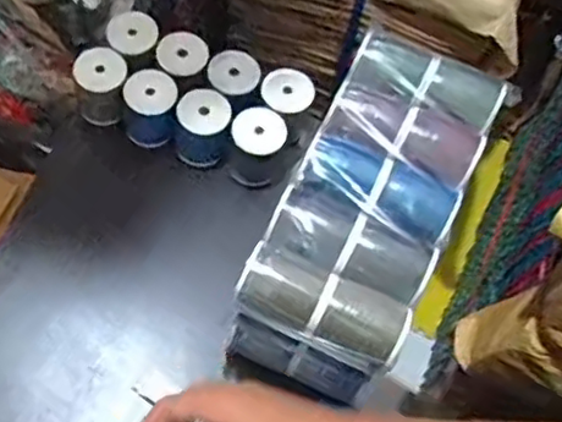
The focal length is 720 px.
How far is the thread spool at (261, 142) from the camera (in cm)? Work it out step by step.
Opposite edges: (258, 106), (258, 188)
Actual size ≈ 8.6 cm
Size in the image = 188 - 106 = 82 px
Distance = focal length * actual size / size in the image = 720 * 8.6 / 82 = 75.5 cm
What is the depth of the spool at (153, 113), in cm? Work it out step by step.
Opposite edges: (150, 68), (150, 149)
Actual size ≈ 8.6 cm
Size in the image = 149 - 68 = 81 px
Distance = focal length * actual size / size in the image = 720 * 8.6 / 81 = 76.4 cm
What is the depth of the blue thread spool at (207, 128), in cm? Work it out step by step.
Opposite edges: (203, 87), (203, 169)
Actual size ≈ 8.6 cm
Size in the image = 169 - 87 = 82 px
Distance = focal length * actual size / size in the image = 720 * 8.6 / 82 = 75.5 cm
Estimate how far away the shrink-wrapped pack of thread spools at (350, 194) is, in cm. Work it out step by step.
Opposite edges: (431, 50), (288, 384)
Actual size ≈ 33.0 cm
Size in the image = sqrt((431 - 288)^2 + (384 - 50)^2) = 363 px
Distance = focal length * actual size / size in the image = 720 * 33.0 / 363 = 65.5 cm
